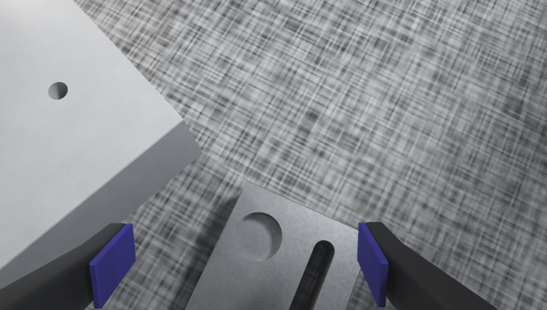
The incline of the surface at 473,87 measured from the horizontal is 0 degrees.
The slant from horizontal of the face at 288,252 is 0 degrees.
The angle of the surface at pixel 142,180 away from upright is 0 degrees.
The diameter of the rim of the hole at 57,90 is 0.9 cm.
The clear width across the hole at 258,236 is 2.4 cm.
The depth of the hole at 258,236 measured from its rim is 0.9 cm.
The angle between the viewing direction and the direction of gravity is 16 degrees.
